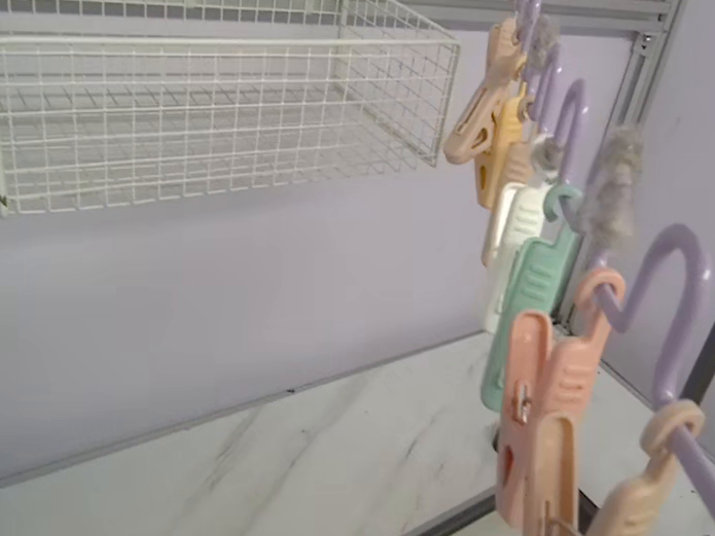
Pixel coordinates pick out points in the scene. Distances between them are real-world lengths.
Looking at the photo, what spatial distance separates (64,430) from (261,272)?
0.212 metres

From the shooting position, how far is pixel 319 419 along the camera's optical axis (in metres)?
0.713

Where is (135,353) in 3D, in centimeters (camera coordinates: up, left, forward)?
(-7.1, 19.2, 63.7)

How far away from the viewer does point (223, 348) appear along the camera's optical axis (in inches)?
27.11

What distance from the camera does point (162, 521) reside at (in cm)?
59.1

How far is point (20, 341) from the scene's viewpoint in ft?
1.885

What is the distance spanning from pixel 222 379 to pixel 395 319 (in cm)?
20.8

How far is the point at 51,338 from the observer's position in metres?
0.589

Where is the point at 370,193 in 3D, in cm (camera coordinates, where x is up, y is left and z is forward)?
(6.9, -1.7, 69.2)

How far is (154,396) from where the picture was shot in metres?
0.670

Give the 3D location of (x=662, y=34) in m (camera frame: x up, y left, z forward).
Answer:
(0.255, -0.357, 0.773)

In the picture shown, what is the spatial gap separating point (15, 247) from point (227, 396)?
25.6cm

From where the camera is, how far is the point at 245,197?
620 mm

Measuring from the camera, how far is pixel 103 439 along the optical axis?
0.664 m

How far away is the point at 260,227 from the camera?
642mm
